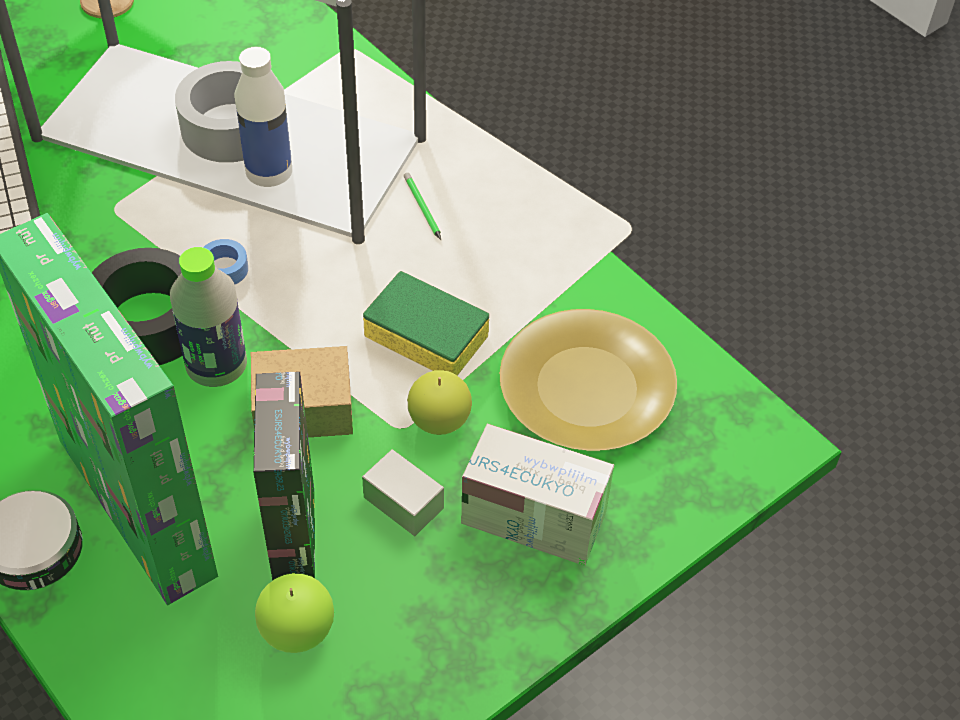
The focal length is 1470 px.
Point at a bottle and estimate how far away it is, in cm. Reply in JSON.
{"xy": [207, 320], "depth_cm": 132.8}
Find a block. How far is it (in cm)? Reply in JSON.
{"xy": [403, 492], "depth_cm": 129.5}
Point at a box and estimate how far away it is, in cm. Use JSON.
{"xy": [535, 494], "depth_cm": 124.7}
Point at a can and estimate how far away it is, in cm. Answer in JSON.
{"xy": [37, 539], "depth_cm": 125.8}
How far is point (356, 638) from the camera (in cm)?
124.7
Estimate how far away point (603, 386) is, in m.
1.411
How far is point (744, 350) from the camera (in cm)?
223.7
